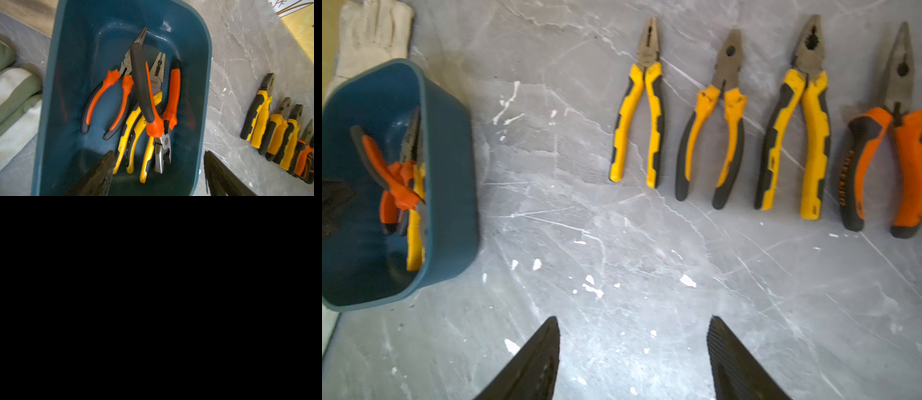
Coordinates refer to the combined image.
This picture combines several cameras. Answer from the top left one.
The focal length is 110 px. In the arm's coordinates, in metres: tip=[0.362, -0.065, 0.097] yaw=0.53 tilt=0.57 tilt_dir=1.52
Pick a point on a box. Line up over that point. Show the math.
Box: at (206, 85)
Spot straight below the gripper: (141, 130)
Error right in the picture ≈ 0.074 m
Error up in the picture ≈ 0.062 m
Picture right, in the arm's axes = (cos(yaw), sin(yaw)) = (cos(0.53), sin(0.53)) = (0.863, 0.506)
Picture up, in the arm's axes = (-sin(yaw), cos(yaw)) = (-0.506, 0.863)
Move = error right × picture right + error up × picture up = 0.074 × (0.863, 0.506) + 0.062 × (-0.506, 0.863) = (0.032, 0.091) m
Target = tip + move = (0.362, -0.065) + (0.032, 0.091) = (0.394, 0.026) m
Length of the move = √(0.032² + 0.091²) = 0.096 m
Lined up already (within 0.02 m)? 0.096 ≥ 0.02, so no
